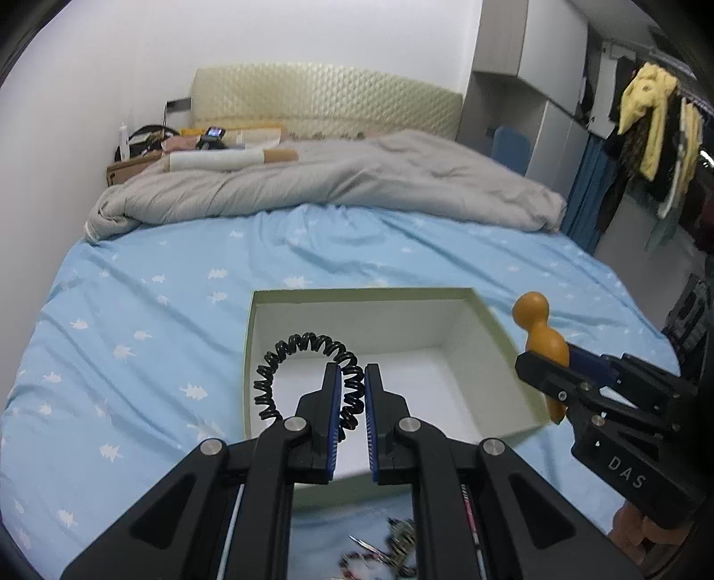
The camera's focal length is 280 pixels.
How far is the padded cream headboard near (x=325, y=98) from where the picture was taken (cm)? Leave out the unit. 131.3
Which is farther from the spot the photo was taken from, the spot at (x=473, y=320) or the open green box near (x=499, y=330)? spot at (x=473, y=320)
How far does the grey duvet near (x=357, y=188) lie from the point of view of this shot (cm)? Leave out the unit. 64.8
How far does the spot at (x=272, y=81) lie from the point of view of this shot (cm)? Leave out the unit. 117.0
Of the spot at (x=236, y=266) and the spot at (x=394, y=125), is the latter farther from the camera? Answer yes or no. Yes.
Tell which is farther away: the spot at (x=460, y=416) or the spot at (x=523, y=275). spot at (x=523, y=275)
